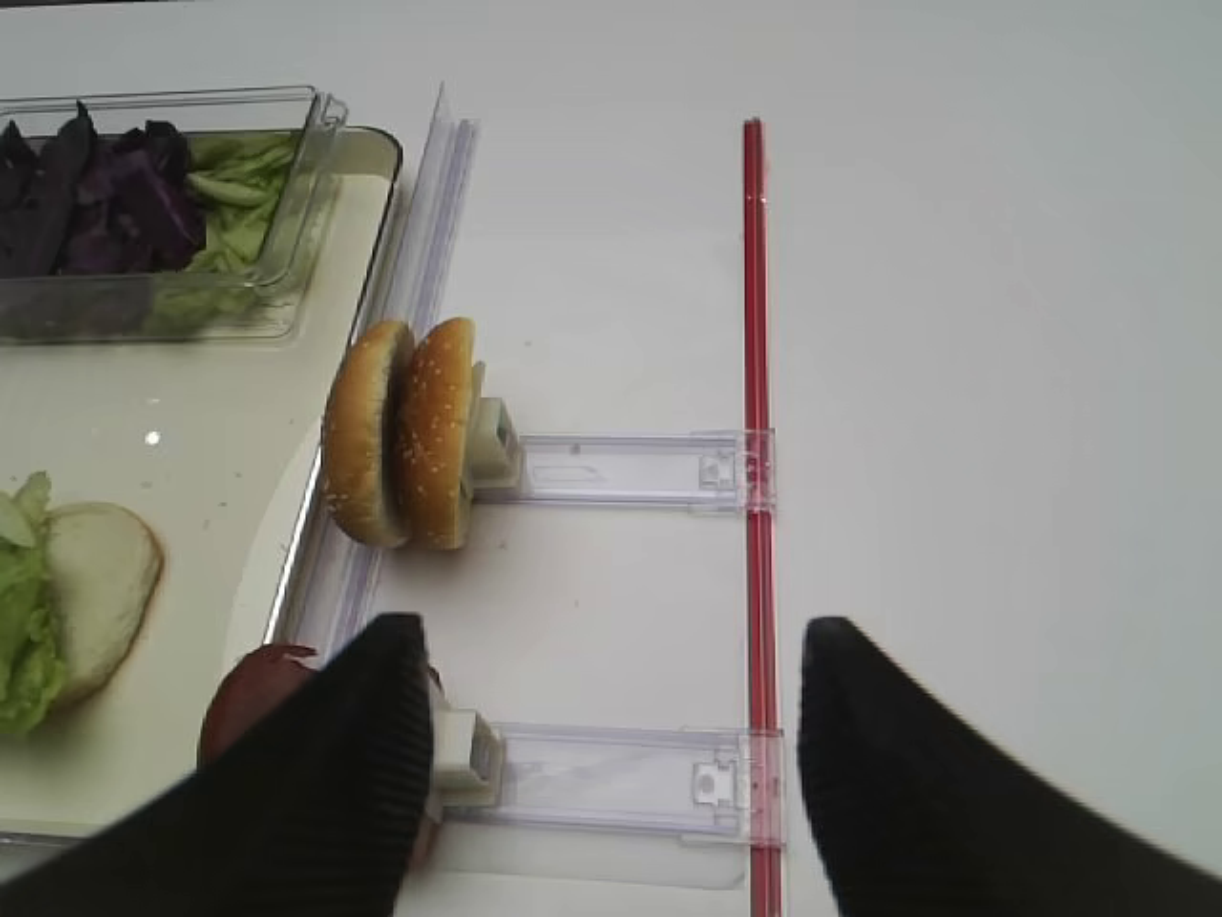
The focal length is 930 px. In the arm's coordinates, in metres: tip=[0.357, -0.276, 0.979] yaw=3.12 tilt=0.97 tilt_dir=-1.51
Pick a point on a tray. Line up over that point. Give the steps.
Tray: at (184, 434)
Going straight down, the gripper lands at: (690, 912)
Gap right in the image ≈ -0.224 m
Gap up in the image ≈ 0.200 m
Image right, in the arm's axes = (cos(yaw), sin(yaw)) = (cos(3.12), sin(3.12)) = (-1.000, 0.022)
Image up, in the arm's axes = (-sin(yaw), cos(yaw)) = (-0.022, -1.000)
Move = gap right · image right + gap up · image up = -0.224 · (-1.000, 0.022) + 0.200 · (-0.022, -1.000) = (0.220, -0.205) m
Goal = tip + move = (0.357, -0.276) + (0.220, -0.205) = (0.577, -0.481) m
Distance to move = √(0.220² + (-0.205)²) = 0.301 m
Lined up already (within 0.02 m)? 0.301 ≥ 0.02, so no
